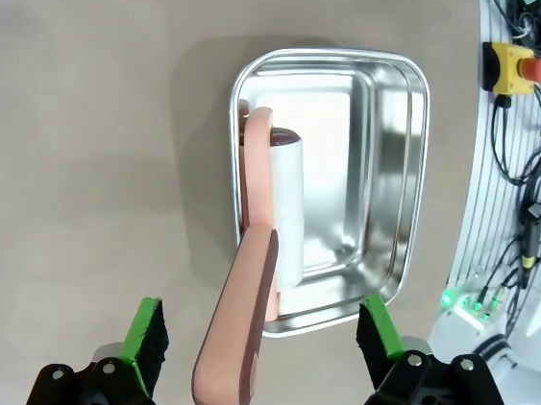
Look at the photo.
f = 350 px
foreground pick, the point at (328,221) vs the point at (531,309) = point at (328,221)
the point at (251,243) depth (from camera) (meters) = 0.168
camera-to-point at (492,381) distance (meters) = 0.079
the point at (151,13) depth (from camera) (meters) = 0.185
